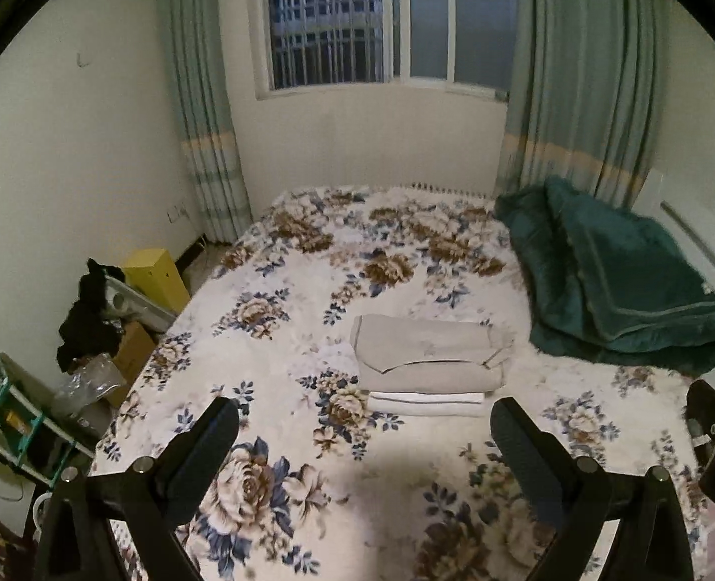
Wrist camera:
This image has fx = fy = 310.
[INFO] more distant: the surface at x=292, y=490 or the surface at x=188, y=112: surface at x=188, y=112
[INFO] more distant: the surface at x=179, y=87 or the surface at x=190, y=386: surface at x=179, y=87
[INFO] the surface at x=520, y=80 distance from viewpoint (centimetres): 99.6
